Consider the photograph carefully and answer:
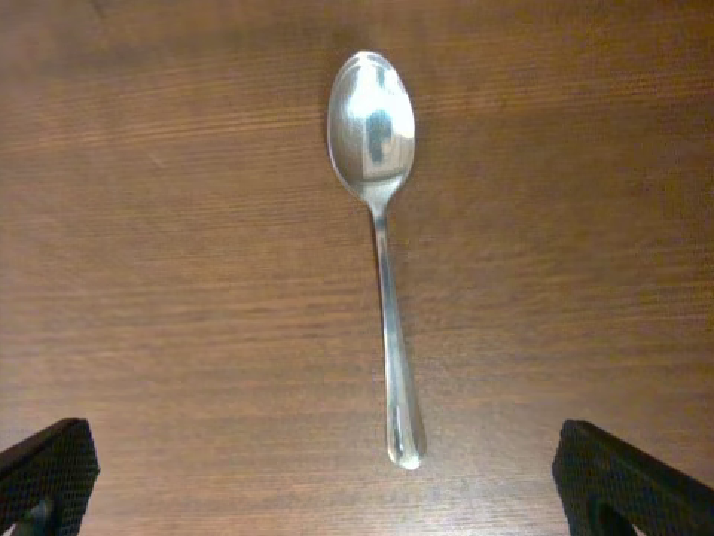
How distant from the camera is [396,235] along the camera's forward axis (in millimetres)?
239

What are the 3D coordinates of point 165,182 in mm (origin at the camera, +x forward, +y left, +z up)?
(234, 96, 43)

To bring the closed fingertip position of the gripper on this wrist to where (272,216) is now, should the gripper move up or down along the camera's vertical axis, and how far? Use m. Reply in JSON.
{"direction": "up", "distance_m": 0.060}

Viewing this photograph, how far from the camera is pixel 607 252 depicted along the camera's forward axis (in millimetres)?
243

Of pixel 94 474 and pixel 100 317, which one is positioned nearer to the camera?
pixel 94 474

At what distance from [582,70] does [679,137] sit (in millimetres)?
57

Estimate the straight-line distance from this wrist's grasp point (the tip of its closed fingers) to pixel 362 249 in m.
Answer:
0.150

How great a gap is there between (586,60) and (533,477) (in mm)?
205

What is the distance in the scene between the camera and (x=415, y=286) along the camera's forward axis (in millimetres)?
239

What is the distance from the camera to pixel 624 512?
0.258 ft

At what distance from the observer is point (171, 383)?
0.235 meters

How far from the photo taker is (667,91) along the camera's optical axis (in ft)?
0.799

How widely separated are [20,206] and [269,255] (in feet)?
0.430

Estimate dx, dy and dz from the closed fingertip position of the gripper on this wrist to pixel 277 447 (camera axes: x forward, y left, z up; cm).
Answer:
(14.3, 3.2, -5.5)

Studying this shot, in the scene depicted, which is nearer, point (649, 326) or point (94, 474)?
point (94, 474)

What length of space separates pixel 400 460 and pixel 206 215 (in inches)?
6.10

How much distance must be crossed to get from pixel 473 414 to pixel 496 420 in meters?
0.011

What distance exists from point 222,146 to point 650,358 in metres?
0.234

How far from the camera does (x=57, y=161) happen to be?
233 mm

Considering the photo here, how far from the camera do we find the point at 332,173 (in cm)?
23.7

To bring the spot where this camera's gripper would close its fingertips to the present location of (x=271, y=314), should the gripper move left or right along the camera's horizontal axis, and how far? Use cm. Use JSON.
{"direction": "left", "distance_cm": 3.5}

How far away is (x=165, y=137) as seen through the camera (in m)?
0.234

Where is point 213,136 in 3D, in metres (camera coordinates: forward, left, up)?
(0.235, 0.072, 0.066)

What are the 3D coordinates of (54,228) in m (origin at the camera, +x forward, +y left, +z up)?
(0.233, 0.154, 0.020)

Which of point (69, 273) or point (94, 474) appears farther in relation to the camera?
point (69, 273)
